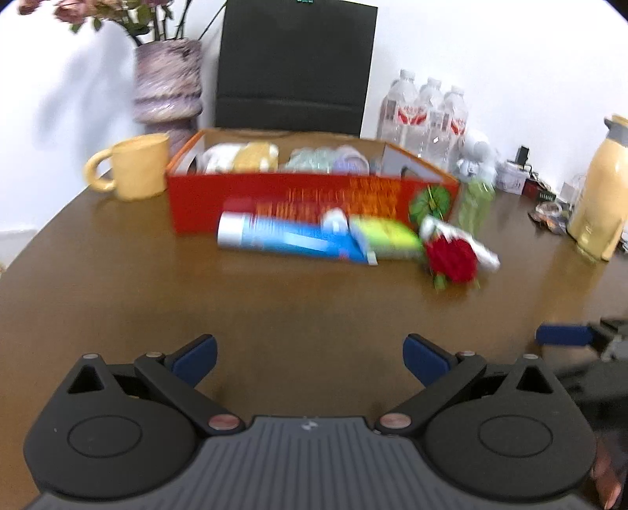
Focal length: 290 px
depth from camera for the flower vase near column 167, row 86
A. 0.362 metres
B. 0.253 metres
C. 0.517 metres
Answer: A.
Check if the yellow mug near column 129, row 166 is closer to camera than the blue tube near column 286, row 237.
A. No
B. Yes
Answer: A.
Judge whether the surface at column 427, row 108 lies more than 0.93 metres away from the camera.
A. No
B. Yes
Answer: A.
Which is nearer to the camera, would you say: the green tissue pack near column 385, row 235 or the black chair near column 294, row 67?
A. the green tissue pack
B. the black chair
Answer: A.
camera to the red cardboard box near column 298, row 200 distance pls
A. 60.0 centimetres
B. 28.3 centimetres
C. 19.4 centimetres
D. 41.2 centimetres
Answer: B.
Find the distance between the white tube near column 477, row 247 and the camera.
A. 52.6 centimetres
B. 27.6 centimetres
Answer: B.
